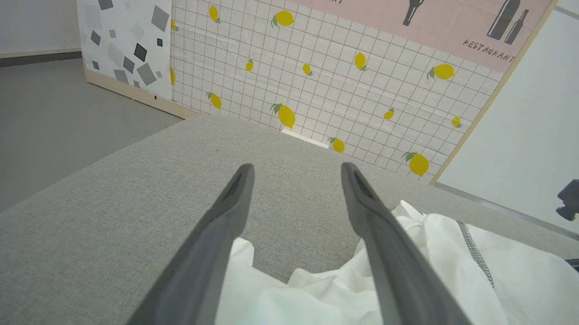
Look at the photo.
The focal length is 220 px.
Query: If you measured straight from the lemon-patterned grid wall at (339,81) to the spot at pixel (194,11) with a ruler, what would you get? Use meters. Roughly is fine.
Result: approximately 0.64 meters
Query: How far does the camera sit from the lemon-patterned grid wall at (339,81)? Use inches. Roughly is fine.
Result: approximately 33 inches
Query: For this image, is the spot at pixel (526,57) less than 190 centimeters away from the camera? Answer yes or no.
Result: yes
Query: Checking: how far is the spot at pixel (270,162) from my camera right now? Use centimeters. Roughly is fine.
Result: approximately 35 centimeters
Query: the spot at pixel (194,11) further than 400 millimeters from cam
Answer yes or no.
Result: yes
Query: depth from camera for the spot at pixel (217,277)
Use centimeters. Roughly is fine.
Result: approximately 7 centimeters
